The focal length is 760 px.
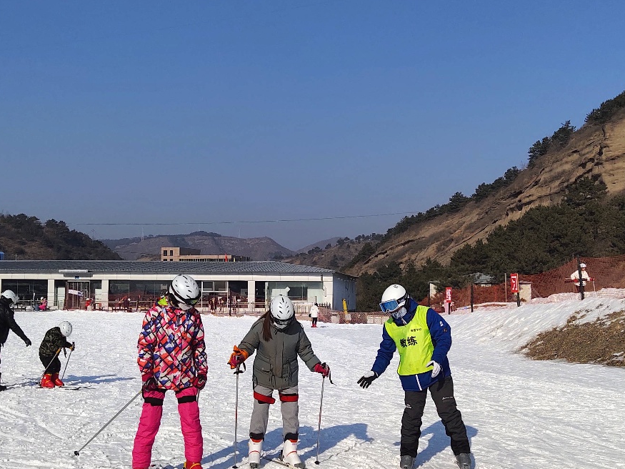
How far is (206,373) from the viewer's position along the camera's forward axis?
22.5 ft

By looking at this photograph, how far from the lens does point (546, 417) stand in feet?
36.3

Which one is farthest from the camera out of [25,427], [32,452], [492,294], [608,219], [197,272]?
[197,272]

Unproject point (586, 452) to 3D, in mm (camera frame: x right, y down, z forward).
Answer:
(3103, 2474, 8526)

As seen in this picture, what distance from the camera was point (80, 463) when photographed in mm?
7546

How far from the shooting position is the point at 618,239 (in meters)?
49.8

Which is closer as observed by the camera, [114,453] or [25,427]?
[114,453]

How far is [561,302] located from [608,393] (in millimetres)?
14470

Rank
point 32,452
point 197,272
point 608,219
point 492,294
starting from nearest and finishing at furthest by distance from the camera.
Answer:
point 32,452, point 492,294, point 608,219, point 197,272

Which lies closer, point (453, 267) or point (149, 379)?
point (149, 379)

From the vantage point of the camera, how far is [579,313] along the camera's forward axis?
24.7m

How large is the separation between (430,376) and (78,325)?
28546 millimetres

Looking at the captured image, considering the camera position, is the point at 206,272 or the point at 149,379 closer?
the point at 149,379

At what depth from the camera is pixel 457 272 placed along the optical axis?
6065cm

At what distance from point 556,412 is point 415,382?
5559 millimetres

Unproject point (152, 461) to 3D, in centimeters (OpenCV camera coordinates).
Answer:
(-166, 236, 782)

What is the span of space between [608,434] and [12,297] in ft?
32.7

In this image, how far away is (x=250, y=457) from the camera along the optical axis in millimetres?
7198

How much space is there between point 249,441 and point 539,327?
19674 mm

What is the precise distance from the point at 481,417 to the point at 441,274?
174 ft

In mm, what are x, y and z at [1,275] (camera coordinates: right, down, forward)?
(-27109, 3636, 66390)

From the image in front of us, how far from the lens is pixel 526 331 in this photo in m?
26.2

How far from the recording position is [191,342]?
6761mm
